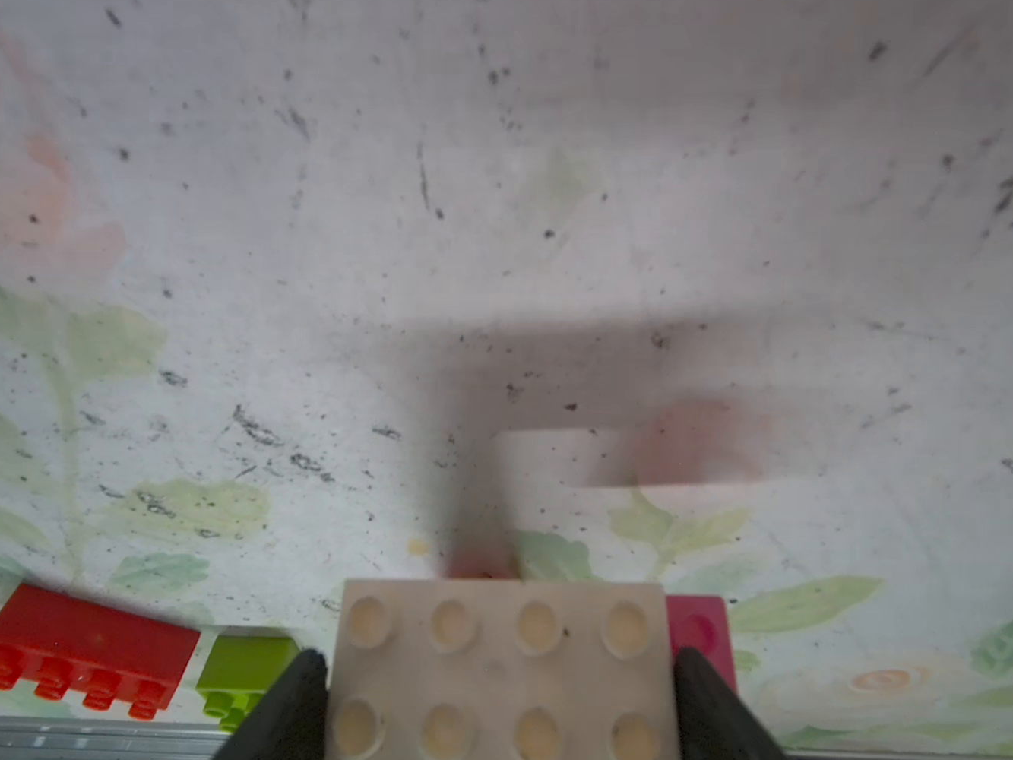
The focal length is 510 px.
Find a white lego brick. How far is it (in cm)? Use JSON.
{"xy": [507, 684], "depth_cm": 8.1}
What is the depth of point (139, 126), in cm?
8.6
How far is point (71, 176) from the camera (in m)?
0.092
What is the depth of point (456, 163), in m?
0.088
